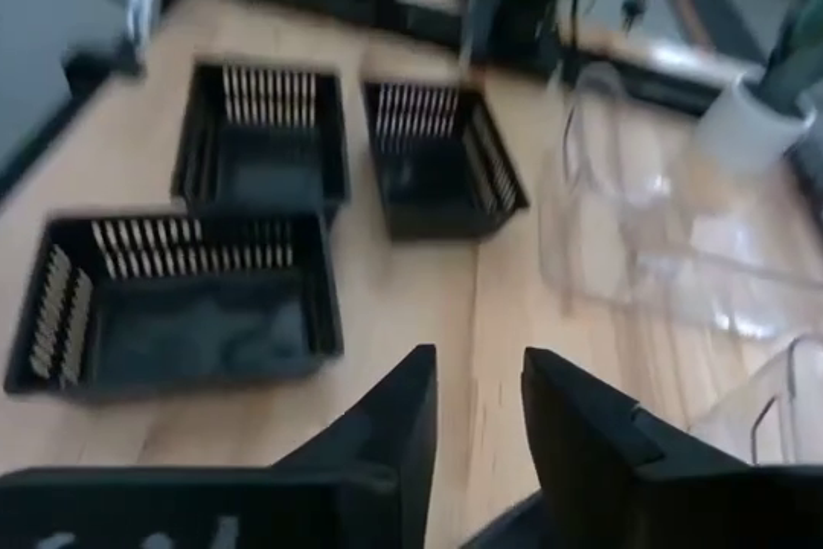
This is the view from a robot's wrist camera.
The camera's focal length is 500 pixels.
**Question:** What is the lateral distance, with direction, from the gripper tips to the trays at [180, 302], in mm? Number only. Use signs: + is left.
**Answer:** 177

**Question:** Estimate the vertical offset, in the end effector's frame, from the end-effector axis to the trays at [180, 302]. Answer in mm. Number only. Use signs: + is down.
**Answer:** 71

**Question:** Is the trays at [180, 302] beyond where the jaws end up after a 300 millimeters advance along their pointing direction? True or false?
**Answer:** false

